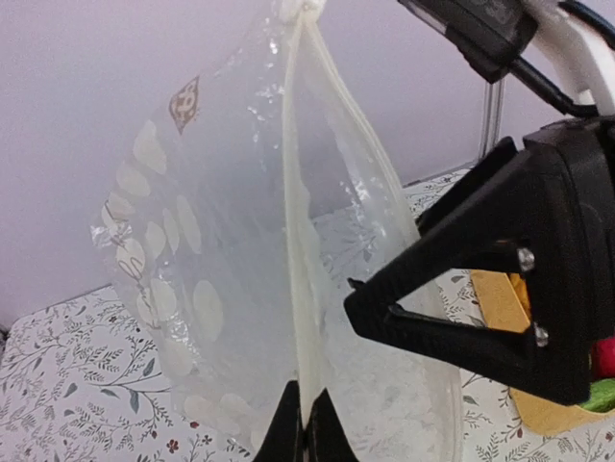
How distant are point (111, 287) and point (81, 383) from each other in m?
0.202

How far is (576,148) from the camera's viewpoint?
0.048 meters

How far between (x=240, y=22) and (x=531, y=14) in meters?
0.416

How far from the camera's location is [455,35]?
8.3cm

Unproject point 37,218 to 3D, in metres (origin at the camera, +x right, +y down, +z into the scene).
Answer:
(-0.445, -0.015, 0.423)

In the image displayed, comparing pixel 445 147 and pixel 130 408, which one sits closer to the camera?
pixel 130 408

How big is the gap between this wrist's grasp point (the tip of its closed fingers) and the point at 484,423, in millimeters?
314

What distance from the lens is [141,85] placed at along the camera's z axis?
0.390 meters

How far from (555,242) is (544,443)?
0.363 meters

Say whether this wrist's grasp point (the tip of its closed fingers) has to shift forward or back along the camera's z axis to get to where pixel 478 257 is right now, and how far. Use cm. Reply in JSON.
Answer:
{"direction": "forward", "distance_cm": 5.1}

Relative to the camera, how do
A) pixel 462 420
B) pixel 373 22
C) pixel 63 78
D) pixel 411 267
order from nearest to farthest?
pixel 411 267
pixel 462 420
pixel 63 78
pixel 373 22

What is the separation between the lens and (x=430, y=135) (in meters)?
0.609

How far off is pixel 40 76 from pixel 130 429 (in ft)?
1.609

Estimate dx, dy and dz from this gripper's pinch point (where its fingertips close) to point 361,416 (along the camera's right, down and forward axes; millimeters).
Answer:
(61, 150, 213)

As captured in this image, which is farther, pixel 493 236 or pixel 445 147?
pixel 445 147

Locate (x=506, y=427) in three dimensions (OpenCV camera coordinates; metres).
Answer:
(0.222, 0.219, 0.265)

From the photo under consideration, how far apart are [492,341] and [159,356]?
0.446 metres

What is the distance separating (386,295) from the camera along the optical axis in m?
0.095

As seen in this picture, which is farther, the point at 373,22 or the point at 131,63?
the point at 373,22

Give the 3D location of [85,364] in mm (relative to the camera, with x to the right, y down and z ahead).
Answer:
(-346, 217, 407)

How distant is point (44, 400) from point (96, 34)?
1.797ft

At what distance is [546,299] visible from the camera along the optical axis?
60 millimetres

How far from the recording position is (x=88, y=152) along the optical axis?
16.13 inches

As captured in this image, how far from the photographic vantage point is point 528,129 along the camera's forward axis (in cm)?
55.9

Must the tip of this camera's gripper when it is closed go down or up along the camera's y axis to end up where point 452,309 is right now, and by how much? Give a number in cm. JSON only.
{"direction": "down", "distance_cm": 5.9}

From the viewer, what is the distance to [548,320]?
0.060 metres

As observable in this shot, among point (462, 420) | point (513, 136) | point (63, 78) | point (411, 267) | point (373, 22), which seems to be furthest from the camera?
point (513, 136)
